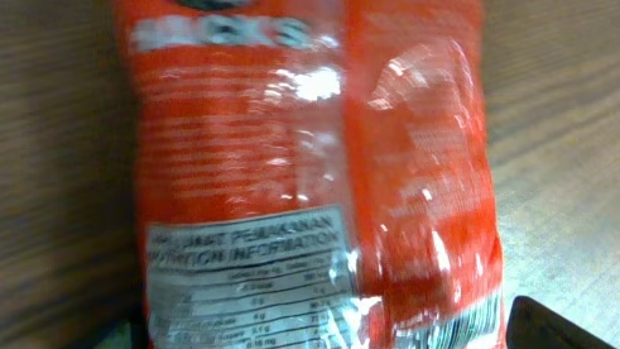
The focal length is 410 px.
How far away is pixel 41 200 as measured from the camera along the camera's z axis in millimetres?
95

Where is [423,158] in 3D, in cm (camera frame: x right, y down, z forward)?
(2.8, -0.4, 10.0)

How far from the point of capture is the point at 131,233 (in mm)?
102

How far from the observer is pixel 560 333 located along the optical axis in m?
0.072

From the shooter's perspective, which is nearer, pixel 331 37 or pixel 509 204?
pixel 331 37

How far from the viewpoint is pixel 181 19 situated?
0.258ft

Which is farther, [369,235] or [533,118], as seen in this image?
[533,118]

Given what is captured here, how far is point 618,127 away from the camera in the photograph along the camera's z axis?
20.1cm

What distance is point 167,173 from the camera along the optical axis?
80mm

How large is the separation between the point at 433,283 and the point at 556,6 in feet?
0.505

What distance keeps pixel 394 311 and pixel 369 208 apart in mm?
25

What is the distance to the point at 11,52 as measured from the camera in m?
0.093

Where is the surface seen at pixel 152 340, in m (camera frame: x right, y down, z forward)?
(-0.030, 0.032, 0.081)

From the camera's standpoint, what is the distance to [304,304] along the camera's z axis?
3.36 inches

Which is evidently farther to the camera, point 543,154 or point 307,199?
point 543,154

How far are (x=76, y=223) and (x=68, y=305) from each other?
1.9cm

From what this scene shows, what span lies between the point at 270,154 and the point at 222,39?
0.024 meters

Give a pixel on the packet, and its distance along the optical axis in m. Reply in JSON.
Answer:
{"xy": [307, 138], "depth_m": 0.088}
